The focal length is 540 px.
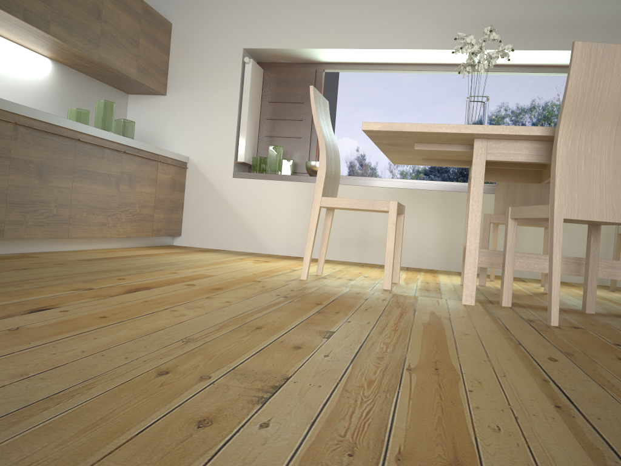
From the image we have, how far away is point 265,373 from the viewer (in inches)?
41.3

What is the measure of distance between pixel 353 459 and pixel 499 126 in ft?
5.89

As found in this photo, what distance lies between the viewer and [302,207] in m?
4.58

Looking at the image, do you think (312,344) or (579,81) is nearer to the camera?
(312,344)

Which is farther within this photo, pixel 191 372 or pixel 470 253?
pixel 470 253

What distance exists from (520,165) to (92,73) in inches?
129

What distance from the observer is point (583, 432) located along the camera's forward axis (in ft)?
2.81

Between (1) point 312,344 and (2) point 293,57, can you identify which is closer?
(1) point 312,344

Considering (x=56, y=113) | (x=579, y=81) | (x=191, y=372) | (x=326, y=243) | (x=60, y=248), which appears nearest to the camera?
(x=191, y=372)

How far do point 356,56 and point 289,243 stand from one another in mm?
1741

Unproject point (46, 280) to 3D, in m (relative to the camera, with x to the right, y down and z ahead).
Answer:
(-1.01, 0.24, 2.07)

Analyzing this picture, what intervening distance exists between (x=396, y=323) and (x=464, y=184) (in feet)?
10.6

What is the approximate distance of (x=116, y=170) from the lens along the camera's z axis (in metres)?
3.76

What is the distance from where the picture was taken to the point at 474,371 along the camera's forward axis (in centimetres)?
120

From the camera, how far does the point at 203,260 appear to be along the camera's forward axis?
352 cm

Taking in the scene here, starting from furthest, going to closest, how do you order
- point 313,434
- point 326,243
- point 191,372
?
1. point 326,243
2. point 191,372
3. point 313,434

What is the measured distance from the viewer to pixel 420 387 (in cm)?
104

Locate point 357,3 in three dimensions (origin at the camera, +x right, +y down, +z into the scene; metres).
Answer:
(0.40, -1.79, 4.53)

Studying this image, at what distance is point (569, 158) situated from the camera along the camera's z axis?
6.50 feet

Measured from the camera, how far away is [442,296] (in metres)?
2.55

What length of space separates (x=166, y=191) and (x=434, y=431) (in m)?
3.96

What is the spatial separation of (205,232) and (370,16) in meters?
2.32

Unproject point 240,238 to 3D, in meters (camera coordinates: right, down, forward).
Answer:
(-0.61, 0.19, 4.70)
